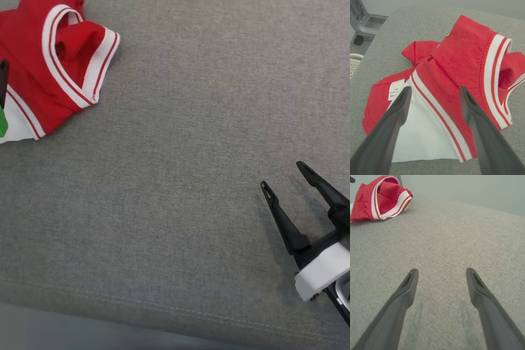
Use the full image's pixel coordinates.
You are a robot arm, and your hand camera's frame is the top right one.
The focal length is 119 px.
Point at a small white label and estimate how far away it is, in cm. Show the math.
Location: (396, 89)
Edges: (388, 99), (400, 80)
Size in pixels = √((400 - 388)² + (99 - 80)²) = 22 px
True size ≈ 3.4 cm
Depth = focal length · true size / size in pixels = 119 · 3.4 / 22 = 18.4 cm
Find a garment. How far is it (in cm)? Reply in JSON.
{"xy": [460, 68], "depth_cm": 13.4}
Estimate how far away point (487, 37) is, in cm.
13.8
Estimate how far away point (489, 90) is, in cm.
13.7
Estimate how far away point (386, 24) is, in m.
0.288
